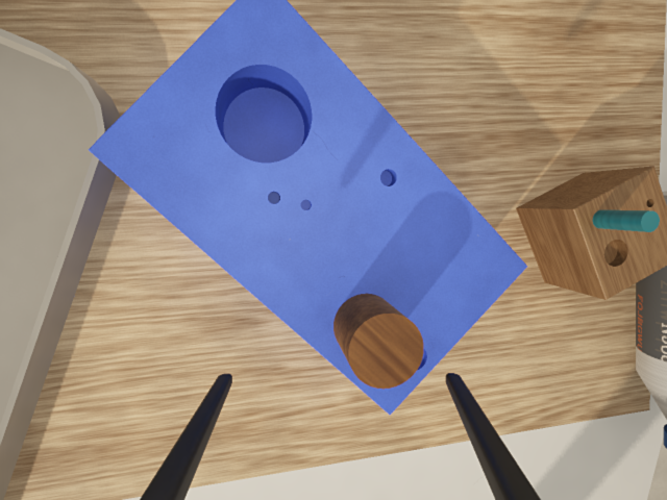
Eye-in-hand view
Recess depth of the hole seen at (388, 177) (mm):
8
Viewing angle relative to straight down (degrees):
12
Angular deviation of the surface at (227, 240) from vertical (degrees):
90
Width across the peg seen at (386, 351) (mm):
36
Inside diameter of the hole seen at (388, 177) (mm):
9
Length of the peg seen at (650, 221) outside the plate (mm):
32
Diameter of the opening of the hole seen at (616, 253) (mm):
17
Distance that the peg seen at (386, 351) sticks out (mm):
40
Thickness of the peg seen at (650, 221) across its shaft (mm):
11
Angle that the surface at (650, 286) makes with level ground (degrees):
84
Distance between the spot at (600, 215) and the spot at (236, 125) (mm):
222
